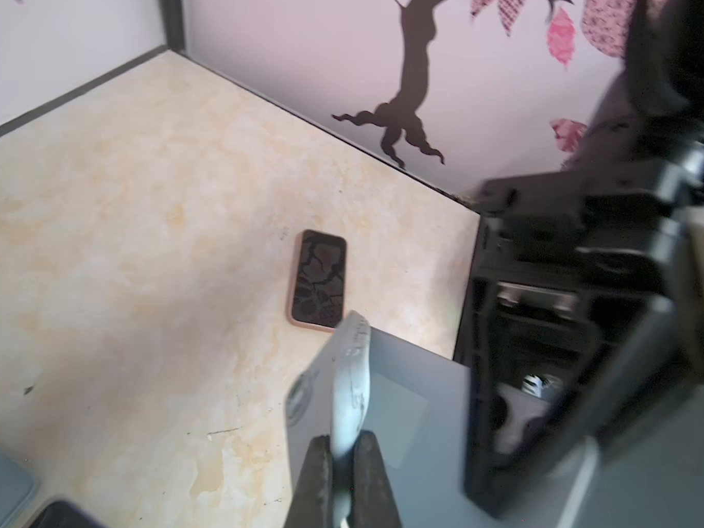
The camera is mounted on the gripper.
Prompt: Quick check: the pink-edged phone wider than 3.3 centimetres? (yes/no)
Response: yes

